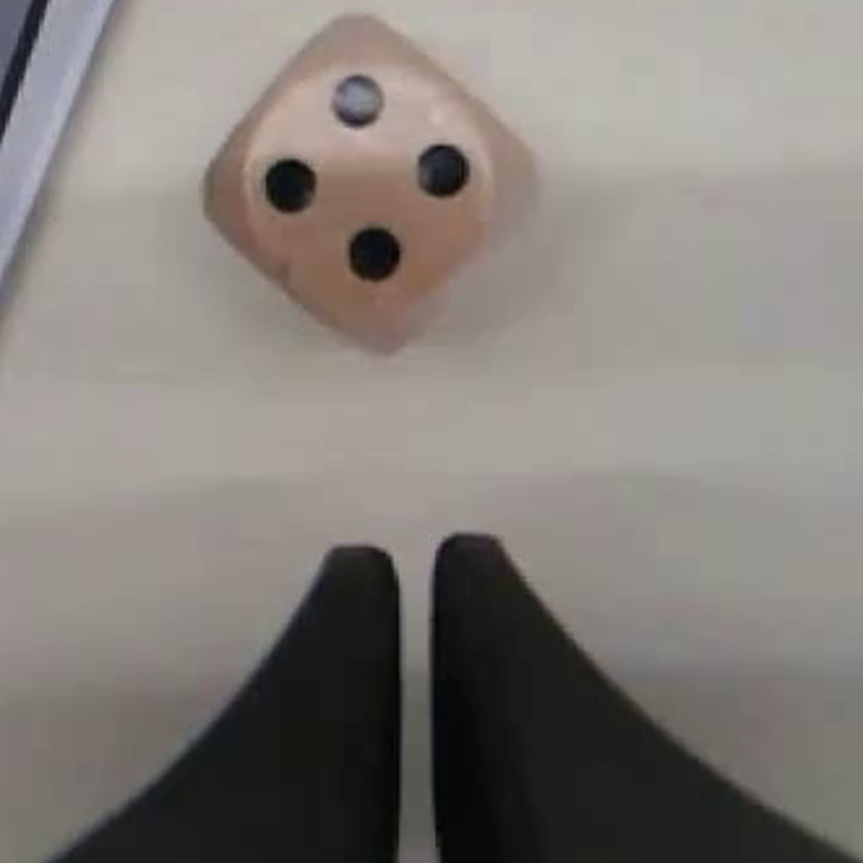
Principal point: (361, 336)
Estimate where the die is relative to the camera in 3D, returning x, y, z in metres with axes x right, y down, z forward.
(0.001, -0.017, 0.135)
